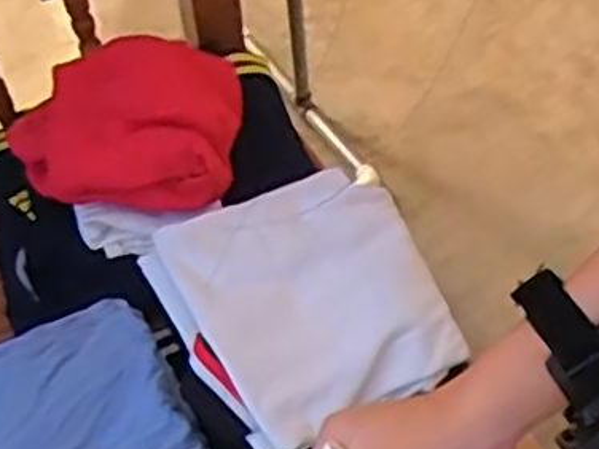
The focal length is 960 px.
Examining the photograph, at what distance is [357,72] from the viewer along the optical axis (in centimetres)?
161.9

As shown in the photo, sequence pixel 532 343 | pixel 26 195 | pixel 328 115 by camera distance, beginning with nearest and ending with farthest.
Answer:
pixel 532 343, pixel 26 195, pixel 328 115

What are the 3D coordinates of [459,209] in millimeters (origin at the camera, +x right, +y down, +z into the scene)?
(241, -21, 1452)

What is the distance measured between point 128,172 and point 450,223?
697mm

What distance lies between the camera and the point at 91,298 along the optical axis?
887mm

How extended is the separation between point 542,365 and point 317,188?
1.538 ft

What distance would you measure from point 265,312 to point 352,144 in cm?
82.9

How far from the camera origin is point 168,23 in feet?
6.380

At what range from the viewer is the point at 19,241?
936mm

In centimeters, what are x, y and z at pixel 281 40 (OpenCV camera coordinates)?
(-3.4, -34.0, 183.4)

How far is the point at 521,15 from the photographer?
5.654 feet

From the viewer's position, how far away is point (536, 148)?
1.544 m

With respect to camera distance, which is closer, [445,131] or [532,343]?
[532,343]

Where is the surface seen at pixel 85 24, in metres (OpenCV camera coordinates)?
(-0.222, -0.205, 1.016)

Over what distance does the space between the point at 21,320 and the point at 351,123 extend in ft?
2.665

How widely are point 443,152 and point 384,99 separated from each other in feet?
0.465

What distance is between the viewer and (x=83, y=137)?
84.7cm

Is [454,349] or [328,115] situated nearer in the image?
[454,349]

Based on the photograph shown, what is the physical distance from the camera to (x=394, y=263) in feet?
2.642

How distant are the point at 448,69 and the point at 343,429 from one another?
127.1 cm

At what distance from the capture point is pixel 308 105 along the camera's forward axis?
1.568 meters

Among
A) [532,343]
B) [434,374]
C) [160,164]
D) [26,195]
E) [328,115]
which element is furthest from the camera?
[328,115]

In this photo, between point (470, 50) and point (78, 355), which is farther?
point (470, 50)
